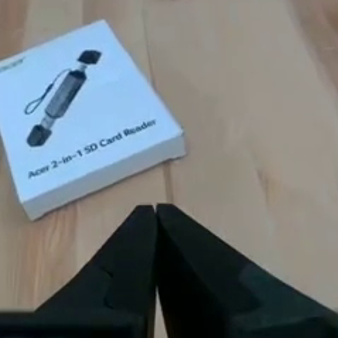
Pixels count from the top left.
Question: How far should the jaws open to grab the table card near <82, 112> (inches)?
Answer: 3.3 in.

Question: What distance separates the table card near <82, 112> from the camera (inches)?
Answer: 9.6 in.

